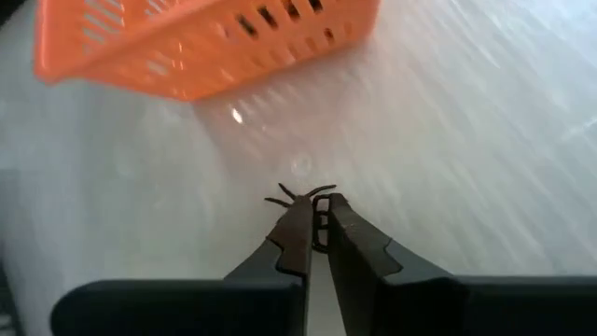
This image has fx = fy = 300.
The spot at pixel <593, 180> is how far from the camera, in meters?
The spot at pixel <593, 180> sits about 0.069 m away.
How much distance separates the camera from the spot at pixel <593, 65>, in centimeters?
Depth: 7.2 cm.
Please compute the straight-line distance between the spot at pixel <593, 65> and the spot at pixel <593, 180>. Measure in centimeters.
That's roughly 2.8 cm.
